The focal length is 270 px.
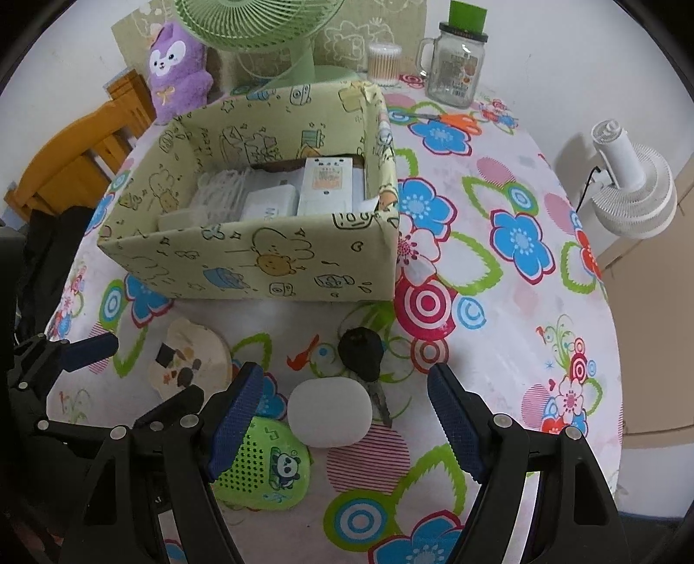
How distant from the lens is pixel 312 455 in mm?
165

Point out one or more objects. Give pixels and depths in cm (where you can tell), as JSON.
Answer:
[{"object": "beige bear-shaped disc", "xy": [188, 362], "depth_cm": 18.2}, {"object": "purple plush", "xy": [178, 72]}, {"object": "green desk fan", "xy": [277, 39]}, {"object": "glass jar mug", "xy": [457, 70]}, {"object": "cotton-swab tub", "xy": [384, 62]}, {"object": "pale green cartoon-print box", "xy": [260, 260], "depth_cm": 13.9}]

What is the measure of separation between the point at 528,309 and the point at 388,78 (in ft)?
1.37

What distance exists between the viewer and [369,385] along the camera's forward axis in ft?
0.59

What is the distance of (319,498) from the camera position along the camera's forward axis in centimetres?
15.1

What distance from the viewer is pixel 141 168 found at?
152 mm

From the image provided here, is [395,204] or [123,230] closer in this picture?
[395,204]

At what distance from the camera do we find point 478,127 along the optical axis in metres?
0.30

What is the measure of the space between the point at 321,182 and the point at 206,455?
0.21 metres

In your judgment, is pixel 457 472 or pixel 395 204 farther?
pixel 457 472

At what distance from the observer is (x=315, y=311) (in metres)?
0.20

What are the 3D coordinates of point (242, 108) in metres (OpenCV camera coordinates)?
(-0.091, -0.167, 0.180)

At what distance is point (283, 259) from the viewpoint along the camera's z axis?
0.453ft

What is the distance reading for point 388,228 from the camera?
0.382ft

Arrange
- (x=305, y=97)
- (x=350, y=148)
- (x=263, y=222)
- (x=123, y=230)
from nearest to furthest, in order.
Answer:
1. (x=263, y=222)
2. (x=123, y=230)
3. (x=305, y=97)
4. (x=350, y=148)

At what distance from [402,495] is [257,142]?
32.2 centimetres

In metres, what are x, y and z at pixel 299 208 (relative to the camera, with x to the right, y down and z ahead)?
(-0.037, -0.071, 0.205)

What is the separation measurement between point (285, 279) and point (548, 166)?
39.8 centimetres
